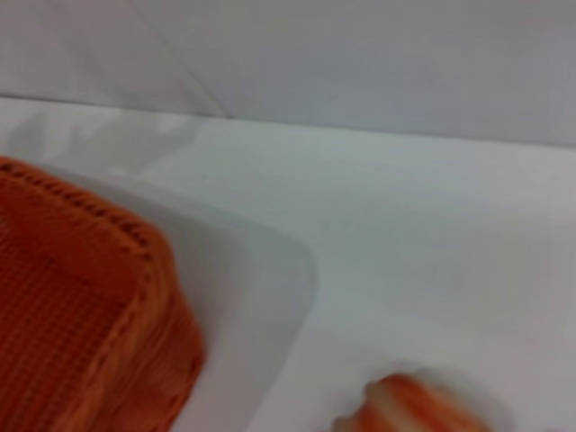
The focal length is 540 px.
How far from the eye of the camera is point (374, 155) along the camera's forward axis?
0.324 meters

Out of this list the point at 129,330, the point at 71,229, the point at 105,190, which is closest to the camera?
the point at 129,330

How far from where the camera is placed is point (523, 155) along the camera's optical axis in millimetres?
281

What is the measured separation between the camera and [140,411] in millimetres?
250

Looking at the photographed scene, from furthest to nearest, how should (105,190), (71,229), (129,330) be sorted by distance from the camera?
1. (105,190)
2. (71,229)
3. (129,330)

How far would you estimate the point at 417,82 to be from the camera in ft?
0.897

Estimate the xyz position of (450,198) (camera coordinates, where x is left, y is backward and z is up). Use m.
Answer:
(-0.082, -0.288, 0.010)

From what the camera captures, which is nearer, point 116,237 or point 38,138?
point 116,237

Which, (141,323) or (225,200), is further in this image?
(225,200)

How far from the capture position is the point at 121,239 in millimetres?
245

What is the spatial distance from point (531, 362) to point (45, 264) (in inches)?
12.70

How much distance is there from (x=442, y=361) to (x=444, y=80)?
0.132 metres

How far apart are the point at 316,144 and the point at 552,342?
18.1cm

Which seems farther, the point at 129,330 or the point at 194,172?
the point at 194,172

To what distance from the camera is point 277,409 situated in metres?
0.273

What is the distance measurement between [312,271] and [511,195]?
0.362 ft

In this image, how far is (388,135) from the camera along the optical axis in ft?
1.073

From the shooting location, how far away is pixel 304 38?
278 millimetres

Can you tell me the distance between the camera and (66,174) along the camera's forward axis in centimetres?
46.3

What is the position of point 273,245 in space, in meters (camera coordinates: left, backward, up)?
(0.013, -0.326, -0.017)

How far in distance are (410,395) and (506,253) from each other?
86 millimetres

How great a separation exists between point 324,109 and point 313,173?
0.040 m

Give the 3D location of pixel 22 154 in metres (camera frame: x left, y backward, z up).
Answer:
(0.254, -0.513, 0.059)
